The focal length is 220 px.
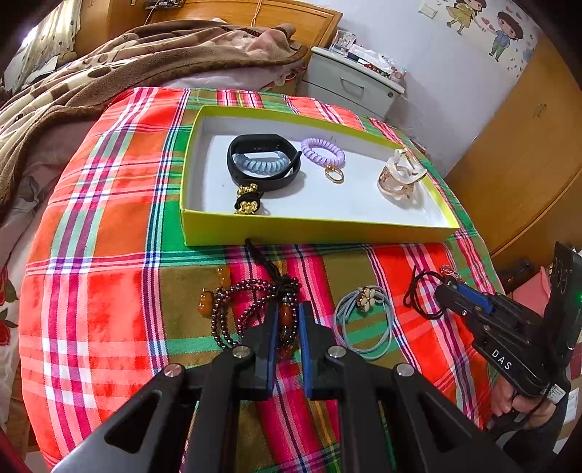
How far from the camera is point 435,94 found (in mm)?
844

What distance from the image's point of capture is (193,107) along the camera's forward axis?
0.225 m

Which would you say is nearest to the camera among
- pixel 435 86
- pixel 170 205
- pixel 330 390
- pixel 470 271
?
pixel 330 390

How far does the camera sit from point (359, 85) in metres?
0.676

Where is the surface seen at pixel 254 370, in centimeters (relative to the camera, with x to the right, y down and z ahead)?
(-1.2, 4.4, 7.2)

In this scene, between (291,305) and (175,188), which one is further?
(175,188)

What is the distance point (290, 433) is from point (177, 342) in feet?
0.266

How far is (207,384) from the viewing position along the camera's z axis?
6.0 centimetres

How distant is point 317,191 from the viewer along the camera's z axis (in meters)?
0.197

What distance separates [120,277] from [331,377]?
12.5cm

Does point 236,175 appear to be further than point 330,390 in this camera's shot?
Yes

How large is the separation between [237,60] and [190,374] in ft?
2.138

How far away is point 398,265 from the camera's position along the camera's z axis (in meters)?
0.183

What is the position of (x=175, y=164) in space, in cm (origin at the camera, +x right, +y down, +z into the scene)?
(-9.9, -7.5, 16.9)

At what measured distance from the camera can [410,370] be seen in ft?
0.205

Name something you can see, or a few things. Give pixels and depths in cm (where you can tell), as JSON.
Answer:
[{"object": "dark bead bracelet", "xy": [236, 309]}, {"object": "purple coil tie", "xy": [324, 153]}, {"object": "gold ornament", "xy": [247, 200], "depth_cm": 15.2}, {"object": "black band", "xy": [264, 160]}]

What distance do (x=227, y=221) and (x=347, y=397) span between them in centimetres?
10.2

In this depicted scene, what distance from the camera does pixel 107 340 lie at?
0.285ft
